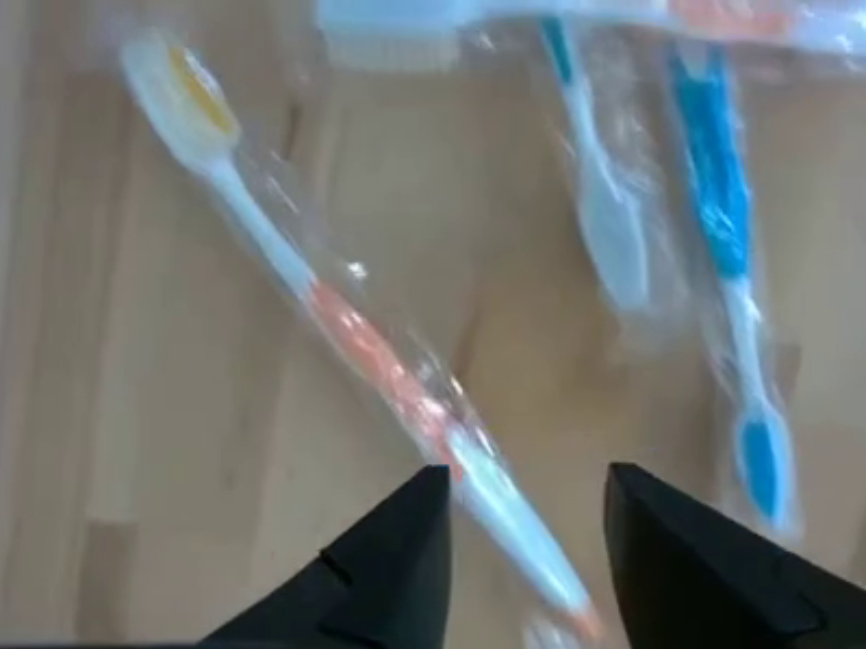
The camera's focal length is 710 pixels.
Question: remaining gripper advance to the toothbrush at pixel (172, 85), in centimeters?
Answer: 8.2

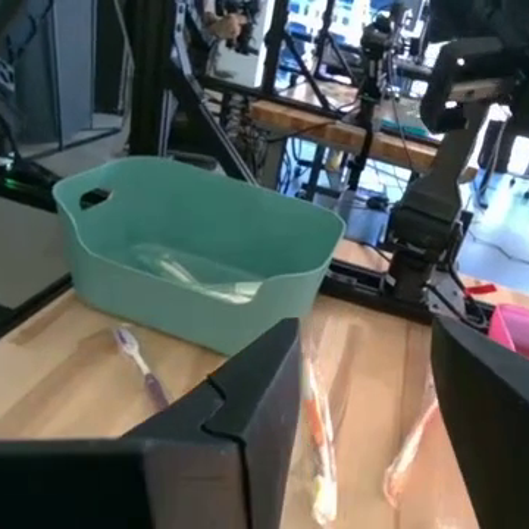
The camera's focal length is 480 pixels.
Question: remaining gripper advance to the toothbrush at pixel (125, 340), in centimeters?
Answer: 29.8

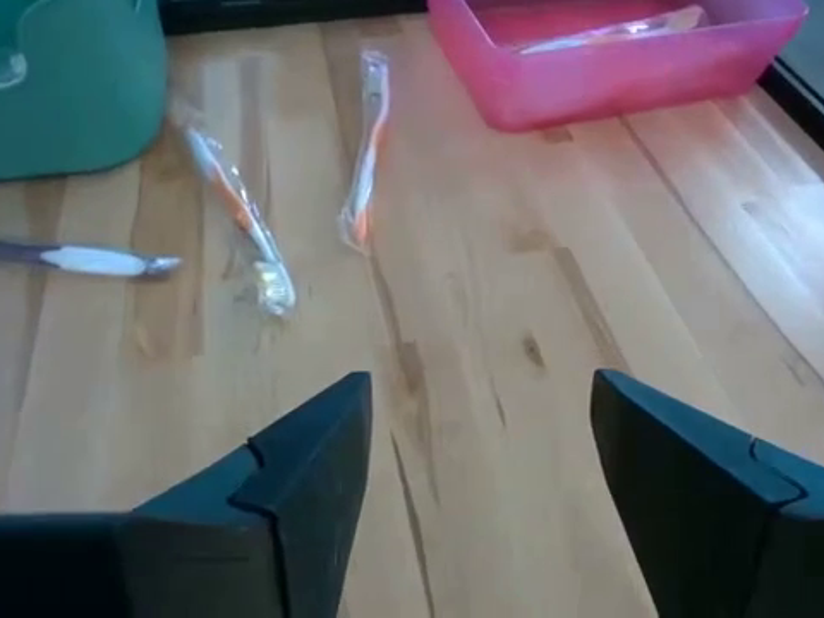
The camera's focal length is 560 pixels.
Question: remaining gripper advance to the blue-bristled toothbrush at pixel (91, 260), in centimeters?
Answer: 21.2

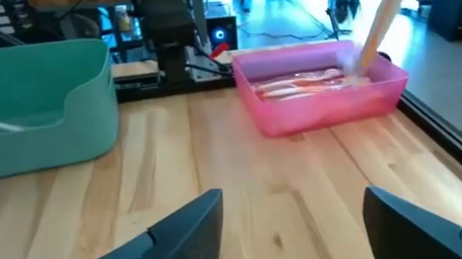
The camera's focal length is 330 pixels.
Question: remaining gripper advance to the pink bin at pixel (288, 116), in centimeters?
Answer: 37.5

